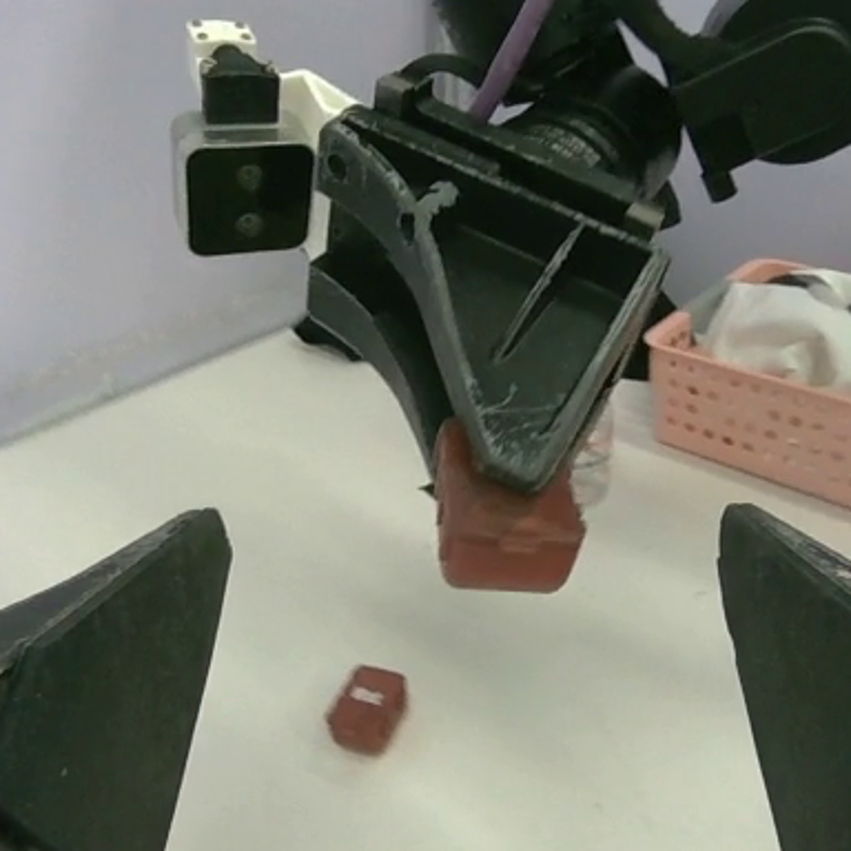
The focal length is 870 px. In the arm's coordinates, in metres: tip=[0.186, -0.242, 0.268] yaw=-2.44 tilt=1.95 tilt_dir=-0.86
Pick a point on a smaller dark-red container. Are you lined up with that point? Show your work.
Smaller dark-red container: at (364, 710)
Spot straight below the gripper: below the image
Gap right in the image: about -0.053 m
Gap up in the image: about 0.167 m
Image right, in the arm's axes = (cos(yaw), sin(yaw)) = (cos(-2.44), sin(-2.44)) = (-0.764, -0.645)
Image up, in the arm's axes = (-sin(yaw), cos(yaw)) = (0.645, -0.764)
Move = gap right * image right + gap up * image up = -0.053 * (-0.764, -0.645) + 0.167 * (0.645, -0.764) = (0.148, -0.093) m
New position = tip + move = (0.186, -0.242) + (0.148, -0.093) = (0.334, -0.335) m
Distance to move = sqrt(0.148^2 + (-0.093)^2) = 0.175 m
Lined up (within 0.02 m)? 0.175 >= 0.02, so no
